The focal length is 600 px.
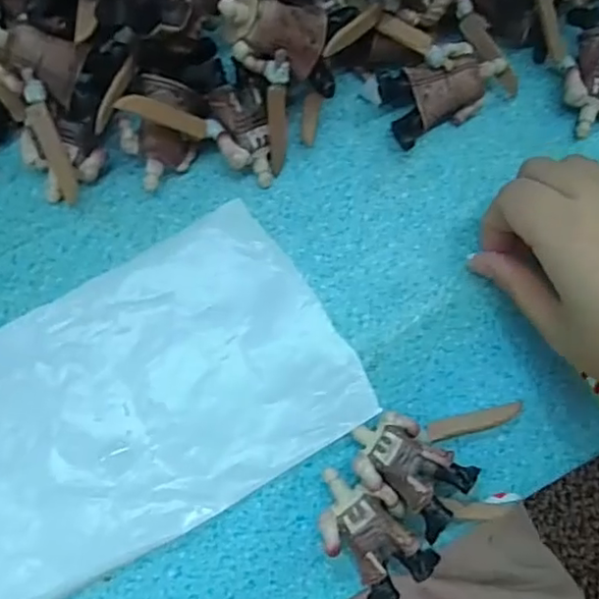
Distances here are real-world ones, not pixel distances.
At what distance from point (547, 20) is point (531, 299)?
0.450 ft

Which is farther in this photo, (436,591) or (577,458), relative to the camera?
(436,591)

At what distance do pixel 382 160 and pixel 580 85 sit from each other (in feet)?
0.330

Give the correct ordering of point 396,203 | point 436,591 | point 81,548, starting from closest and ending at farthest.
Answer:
1. point 81,548
2. point 396,203
3. point 436,591

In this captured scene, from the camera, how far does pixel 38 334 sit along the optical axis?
275mm

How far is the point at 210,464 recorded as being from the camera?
0.895 feet

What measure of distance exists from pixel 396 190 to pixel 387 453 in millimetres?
126

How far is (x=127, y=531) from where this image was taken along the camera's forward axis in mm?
265

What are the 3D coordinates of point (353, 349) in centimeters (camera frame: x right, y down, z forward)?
(2.5, 2.3, 28.1)

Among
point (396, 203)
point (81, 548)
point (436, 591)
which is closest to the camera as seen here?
point (81, 548)

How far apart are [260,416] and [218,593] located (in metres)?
0.078

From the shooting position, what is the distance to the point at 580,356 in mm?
240

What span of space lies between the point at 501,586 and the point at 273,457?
21.0cm

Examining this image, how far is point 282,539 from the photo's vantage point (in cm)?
26.8

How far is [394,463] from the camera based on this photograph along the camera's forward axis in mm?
259

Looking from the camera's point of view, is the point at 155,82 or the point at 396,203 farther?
the point at 396,203

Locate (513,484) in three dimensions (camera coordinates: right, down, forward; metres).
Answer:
(0.099, 0.086, 0.279)

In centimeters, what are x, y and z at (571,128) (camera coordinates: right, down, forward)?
(13.7, -8.6, 30.3)

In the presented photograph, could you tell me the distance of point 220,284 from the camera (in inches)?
11.14

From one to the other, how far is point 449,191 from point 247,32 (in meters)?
0.122

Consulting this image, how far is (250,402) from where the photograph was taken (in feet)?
0.913

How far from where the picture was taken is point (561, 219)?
0.778 feet
